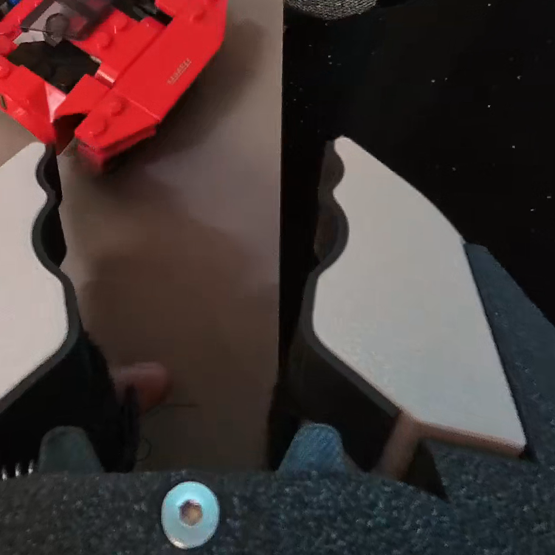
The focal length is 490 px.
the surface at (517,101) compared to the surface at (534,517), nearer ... surface at (534,517)
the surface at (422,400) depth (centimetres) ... 7.3
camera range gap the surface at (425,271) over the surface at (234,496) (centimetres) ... 3.4
